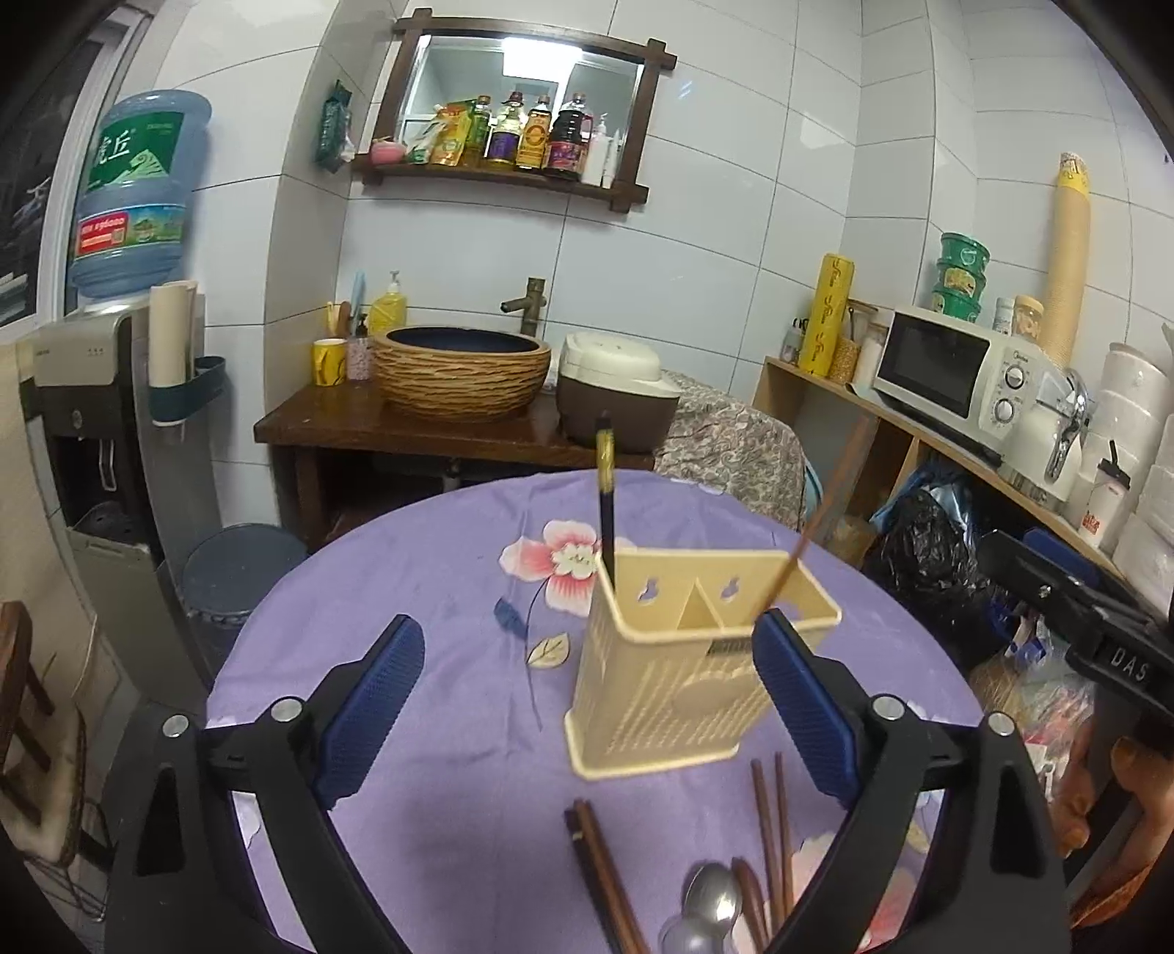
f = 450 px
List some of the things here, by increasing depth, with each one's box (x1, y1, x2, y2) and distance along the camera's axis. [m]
- cream plastic utensil holder: [564, 549, 842, 781]; 0.219 m
- wooden chopstick: [596, 412, 616, 590]; 0.231 m
- black plastic bag: [861, 488, 1005, 674]; 0.673 m
- woven basin sink: [372, 326, 550, 421]; 0.752 m
- yellow mug: [312, 338, 346, 386]; 0.905 m

